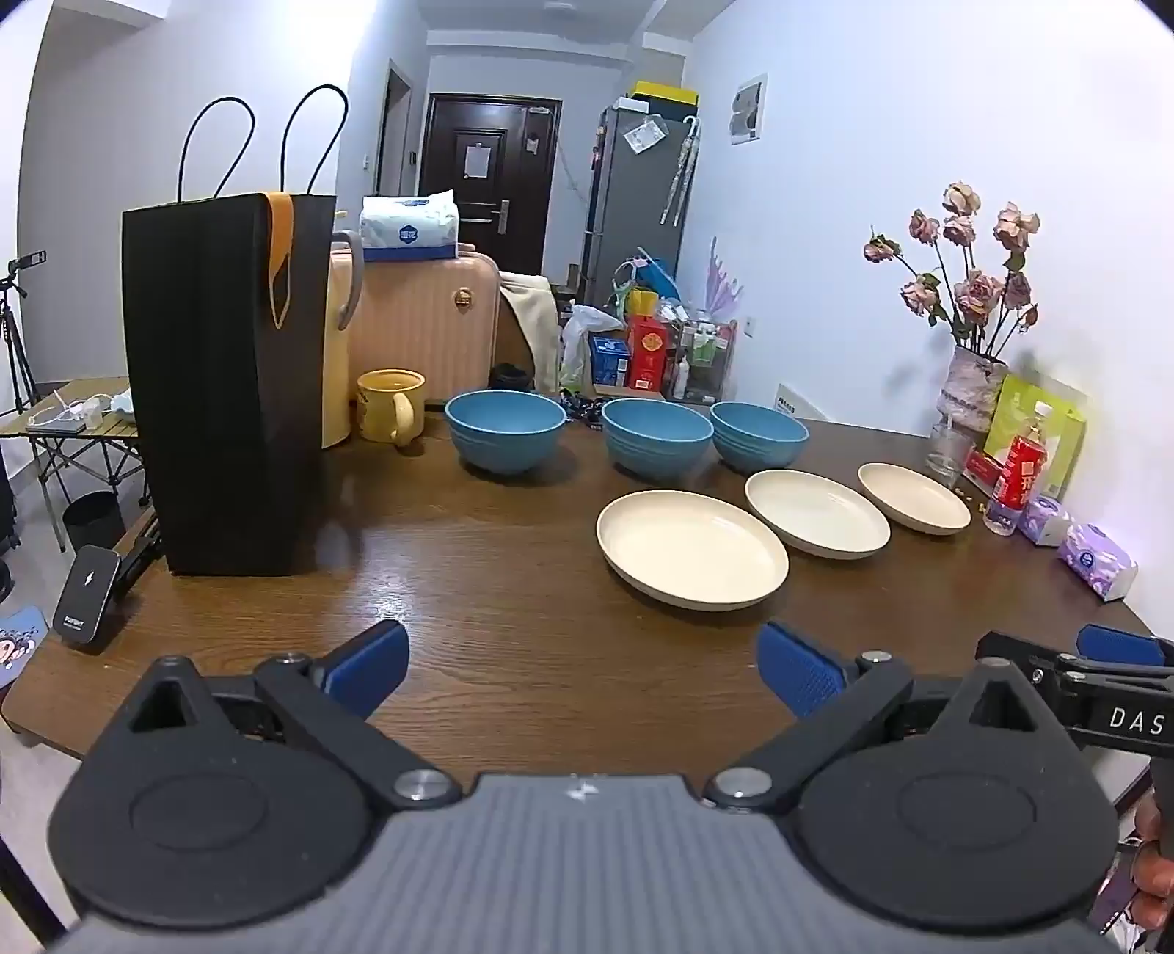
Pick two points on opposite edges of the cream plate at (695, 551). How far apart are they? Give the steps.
Real size ≈ 21.0 cm
Opposite edges: (597, 530), (787, 572)
Apparent size = √((787 − 597)² + (572 − 530)²) = 195 px
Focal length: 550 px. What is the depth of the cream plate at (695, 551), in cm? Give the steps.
Depth = focal length × real size ÷ apparent size = 550 × 21.0 ÷ 195 = 59.2 cm
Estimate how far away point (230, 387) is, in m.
0.382
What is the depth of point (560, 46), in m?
3.419
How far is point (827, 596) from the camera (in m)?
0.544
